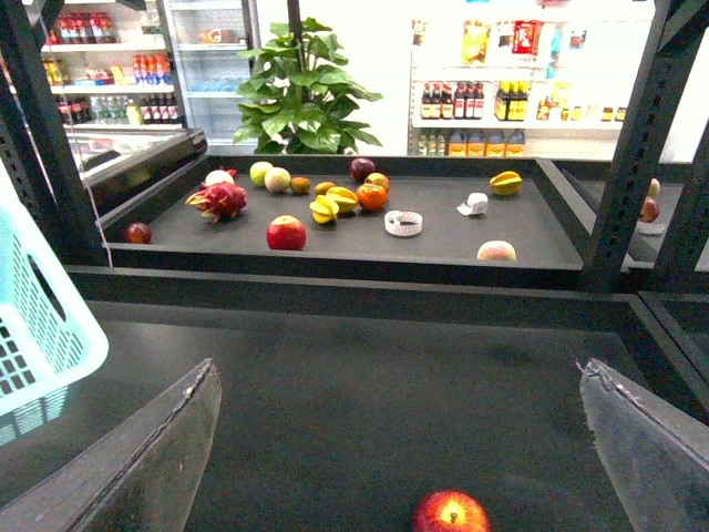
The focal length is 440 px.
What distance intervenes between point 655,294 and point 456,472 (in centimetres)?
49.9

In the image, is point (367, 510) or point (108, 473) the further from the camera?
point (367, 510)

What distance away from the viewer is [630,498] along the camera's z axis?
0.084 meters

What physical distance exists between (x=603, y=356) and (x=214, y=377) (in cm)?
75.7

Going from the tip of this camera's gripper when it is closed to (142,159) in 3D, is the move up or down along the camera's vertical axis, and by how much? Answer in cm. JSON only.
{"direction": "up", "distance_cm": 35.1}

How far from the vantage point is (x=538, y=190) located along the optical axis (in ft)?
4.499

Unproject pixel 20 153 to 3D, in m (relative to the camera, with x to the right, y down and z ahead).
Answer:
(-0.592, -0.209, 0.774)

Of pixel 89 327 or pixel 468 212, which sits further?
pixel 468 212

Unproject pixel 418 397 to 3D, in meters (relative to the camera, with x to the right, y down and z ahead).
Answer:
(0.095, 0.190, 0.664)

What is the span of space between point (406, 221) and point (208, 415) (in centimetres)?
107.5

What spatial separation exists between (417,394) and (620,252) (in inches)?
17.03

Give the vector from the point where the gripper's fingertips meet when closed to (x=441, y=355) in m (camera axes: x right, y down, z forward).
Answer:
(0.137, 0.118, 0.636)

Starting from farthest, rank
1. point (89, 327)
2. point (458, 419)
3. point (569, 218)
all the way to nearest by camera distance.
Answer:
point (569, 218), point (458, 419), point (89, 327)

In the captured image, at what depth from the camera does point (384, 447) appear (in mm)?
590

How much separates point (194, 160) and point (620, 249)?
1326mm

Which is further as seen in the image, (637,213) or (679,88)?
(637,213)

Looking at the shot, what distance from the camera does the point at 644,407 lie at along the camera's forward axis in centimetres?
8.0

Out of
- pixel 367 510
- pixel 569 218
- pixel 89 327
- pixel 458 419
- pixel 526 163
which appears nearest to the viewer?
pixel 89 327

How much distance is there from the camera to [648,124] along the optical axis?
0.630 meters

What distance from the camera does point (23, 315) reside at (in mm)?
595

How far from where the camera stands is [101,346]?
400 mm

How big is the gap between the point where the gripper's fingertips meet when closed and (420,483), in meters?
0.508

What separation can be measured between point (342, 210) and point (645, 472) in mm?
1203

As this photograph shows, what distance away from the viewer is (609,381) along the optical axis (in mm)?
89

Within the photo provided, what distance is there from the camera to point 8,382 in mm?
527

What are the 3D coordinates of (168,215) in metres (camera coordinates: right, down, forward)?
(-0.535, -0.160, 1.267)

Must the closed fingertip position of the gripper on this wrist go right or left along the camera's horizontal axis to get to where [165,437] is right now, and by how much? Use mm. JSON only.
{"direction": "left", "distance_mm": 40}
